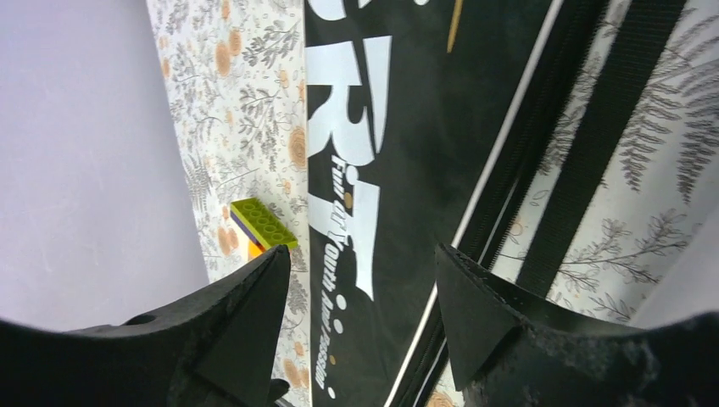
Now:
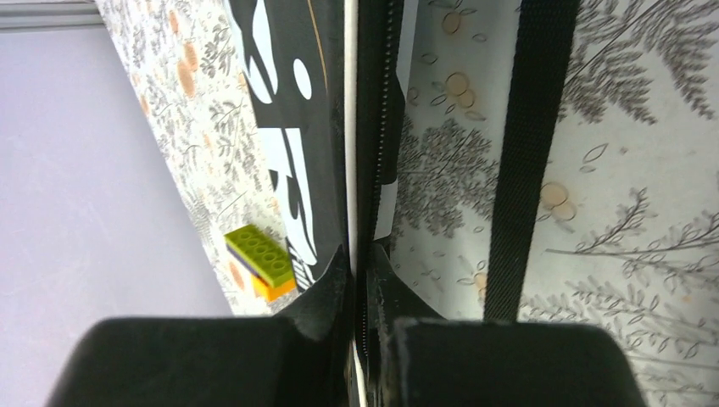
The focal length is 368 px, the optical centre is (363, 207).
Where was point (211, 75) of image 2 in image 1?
[251, 64]
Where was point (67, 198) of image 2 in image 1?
[69, 139]
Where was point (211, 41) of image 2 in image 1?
[260, 37]
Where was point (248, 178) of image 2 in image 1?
[263, 158]
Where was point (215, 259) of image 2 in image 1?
[204, 224]
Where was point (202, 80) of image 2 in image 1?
[240, 64]
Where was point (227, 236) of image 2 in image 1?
[230, 203]
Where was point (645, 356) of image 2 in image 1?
hidden
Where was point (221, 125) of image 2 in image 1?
[249, 107]
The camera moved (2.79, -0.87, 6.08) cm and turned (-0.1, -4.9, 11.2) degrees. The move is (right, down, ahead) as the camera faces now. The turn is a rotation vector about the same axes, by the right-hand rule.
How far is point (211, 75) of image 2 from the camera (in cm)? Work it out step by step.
Same point in image 1: (251, 64)
Lens distortion: small
Corrected for the turn = (251, 64) rotated by (0.1, 4.9, -11.2) degrees = (260, 88)
Parallax in x = 260 - 211 = 49 px
Pixels from centre = 260 - 363 = -103 px
Depth = (focal length · move right - pixels from centre · move ahead) / parallax = (368 · 2.79 - (-103) · 6.08) / 49 = (1026.72 - (-626.24)) / 49 = 1652.96 / 49 = 33.7 cm
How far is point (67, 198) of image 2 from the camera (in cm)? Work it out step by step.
Same point in image 1: (69, 139)
Lens distortion: small
Corrected for the turn = (69, 139) rotated by (0.1, 4.9, -11.2) degrees = (110, 194)
Parallax in x = 110 - 67 = 43 px
Pixels from centre = 110 - 363 = -253 px
Depth = (focal length · move right - pixels from centre · move ahead) / parallax = (368 · 2.79 - (-253) · 6.08) / 43 = (1026.72 - (-1538.24)) / 43 = 2564.96 / 43 = 59.7 cm
